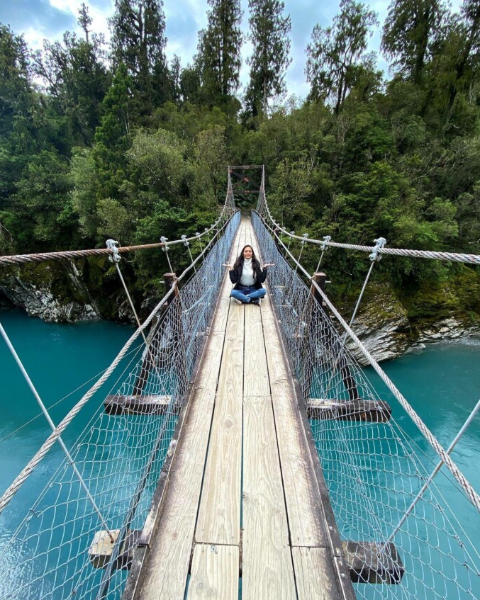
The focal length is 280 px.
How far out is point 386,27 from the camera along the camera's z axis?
1044 centimetres

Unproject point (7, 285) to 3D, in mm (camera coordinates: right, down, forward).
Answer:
(-7855, -504, 9144)

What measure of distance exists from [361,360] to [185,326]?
498cm

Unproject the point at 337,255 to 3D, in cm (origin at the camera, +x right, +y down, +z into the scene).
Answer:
(211, -98, 607)

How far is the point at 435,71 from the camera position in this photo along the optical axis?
9898mm

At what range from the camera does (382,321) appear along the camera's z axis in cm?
582

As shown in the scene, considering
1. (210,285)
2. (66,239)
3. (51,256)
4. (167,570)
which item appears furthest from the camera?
(66,239)

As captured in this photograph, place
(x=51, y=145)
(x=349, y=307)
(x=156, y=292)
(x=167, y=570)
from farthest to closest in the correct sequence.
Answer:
1. (x=51, y=145)
2. (x=156, y=292)
3. (x=349, y=307)
4. (x=167, y=570)

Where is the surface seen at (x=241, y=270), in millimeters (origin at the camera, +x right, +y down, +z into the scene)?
(12, -306, 2831)

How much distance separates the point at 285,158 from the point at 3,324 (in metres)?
10.0

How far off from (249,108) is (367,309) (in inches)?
552

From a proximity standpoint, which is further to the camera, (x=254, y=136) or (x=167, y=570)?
(x=254, y=136)

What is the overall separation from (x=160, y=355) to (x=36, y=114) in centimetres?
1479

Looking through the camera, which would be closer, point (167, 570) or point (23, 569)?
point (167, 570)

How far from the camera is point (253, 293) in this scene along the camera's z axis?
2.78 meters

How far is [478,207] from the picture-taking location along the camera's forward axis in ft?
22.0

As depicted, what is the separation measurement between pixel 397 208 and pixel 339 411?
5934 mm

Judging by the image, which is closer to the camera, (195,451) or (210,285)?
(195,451)

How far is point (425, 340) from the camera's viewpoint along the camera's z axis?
6.50 meters

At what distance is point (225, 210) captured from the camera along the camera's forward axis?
860cm

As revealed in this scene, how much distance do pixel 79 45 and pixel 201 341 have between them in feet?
62.5

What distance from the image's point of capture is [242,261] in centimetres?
280

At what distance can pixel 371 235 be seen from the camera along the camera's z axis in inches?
238
